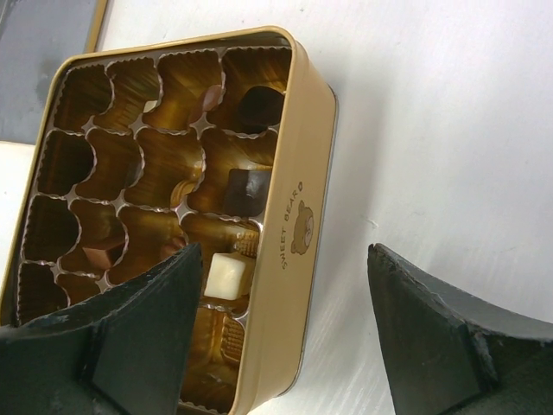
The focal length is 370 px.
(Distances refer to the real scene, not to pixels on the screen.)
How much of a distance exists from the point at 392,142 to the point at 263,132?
0.069 metres

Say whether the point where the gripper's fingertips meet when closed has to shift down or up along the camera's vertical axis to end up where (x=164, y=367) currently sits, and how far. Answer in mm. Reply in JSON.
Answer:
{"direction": "down", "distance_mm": 26}

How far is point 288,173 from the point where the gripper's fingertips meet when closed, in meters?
0.038

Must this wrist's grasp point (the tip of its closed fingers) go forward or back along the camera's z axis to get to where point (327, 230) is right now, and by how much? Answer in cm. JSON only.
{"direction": "forward", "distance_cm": 5.5}

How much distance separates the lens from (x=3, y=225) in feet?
1.149

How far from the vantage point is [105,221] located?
229 millimetres

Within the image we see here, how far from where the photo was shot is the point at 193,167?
22.6cm

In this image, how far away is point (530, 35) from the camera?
174 millimetres

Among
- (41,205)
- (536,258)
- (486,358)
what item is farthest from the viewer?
(41,205)

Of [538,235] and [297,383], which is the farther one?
[297,383]

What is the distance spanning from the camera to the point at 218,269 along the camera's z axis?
0.183 meters

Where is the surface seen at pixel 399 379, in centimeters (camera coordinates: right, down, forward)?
(3.5, 4.9, 10.5)

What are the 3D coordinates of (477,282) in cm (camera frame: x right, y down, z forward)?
(9.1, 3.4, 16.6)

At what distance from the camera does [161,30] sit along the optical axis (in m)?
0.296

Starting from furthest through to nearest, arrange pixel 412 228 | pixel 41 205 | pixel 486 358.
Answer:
pixel 41 205
pixel 412 228
pixel 486 358

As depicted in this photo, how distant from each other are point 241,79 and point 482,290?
0.523ft

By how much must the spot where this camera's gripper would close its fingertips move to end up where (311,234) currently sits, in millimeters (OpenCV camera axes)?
(16, -3, 47)

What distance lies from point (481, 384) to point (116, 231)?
8.49 inches

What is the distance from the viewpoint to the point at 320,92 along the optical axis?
192 millimetres

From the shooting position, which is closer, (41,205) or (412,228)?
(412,228)

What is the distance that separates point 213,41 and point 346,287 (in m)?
0.144

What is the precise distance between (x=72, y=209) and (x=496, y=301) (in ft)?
0.747

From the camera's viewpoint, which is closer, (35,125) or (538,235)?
(538,235)

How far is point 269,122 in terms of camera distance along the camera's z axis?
0.196m

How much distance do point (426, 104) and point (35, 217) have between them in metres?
0.243

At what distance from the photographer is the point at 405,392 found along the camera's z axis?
0.100m

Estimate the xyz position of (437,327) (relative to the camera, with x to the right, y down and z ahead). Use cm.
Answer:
(3.5, 2.6, 7.9)
